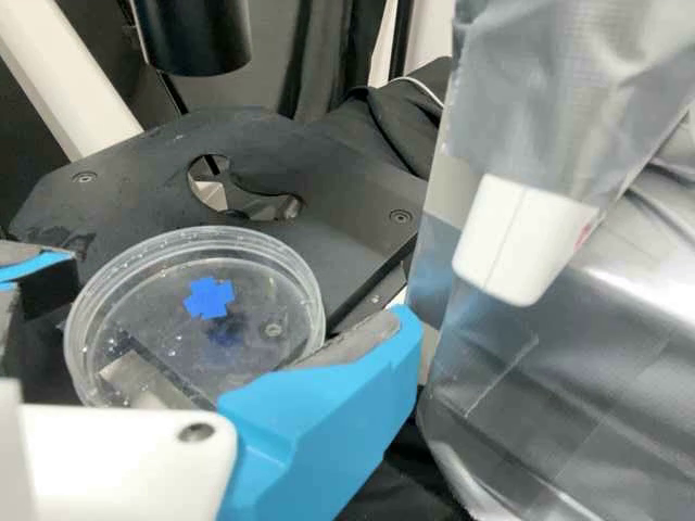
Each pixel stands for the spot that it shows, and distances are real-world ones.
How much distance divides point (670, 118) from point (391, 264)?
0.508 ft

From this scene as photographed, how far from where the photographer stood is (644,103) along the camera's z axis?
82 millimetres

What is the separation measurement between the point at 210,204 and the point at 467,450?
0.605 ft

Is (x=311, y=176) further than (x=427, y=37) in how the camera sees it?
No

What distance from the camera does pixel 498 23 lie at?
0.089 meters

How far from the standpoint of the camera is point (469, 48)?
0.095m

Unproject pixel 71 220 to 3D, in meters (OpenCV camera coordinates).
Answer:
(-0.140, -0.020, 0.239)

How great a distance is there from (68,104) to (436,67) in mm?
621

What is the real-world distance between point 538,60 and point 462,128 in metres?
0.020

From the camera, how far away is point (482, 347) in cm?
14.3

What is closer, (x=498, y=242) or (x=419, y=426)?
(x=498, y=242)

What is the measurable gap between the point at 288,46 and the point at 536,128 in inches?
35.66

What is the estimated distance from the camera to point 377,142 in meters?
0.648

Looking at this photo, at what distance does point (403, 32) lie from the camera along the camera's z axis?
2.973 feet

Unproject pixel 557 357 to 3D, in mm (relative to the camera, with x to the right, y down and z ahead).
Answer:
(55, 26, 127)

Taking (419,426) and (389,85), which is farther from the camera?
(389,85)

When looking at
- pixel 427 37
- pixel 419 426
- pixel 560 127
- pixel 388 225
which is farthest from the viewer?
pixel 427 37

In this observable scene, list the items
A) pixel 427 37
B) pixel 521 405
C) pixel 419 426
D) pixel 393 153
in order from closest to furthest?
1. pixel 521 405
2. pixel 419 426
3. pixel 393 153
4. pixel 427 37

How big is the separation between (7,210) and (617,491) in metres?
0.989

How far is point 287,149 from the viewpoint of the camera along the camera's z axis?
0.296 m

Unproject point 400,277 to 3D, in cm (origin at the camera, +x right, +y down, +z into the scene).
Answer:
(2.4, 0.9, 23.4)

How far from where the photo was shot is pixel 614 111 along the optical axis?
0.264 feet

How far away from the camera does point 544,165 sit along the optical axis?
3.44 inches
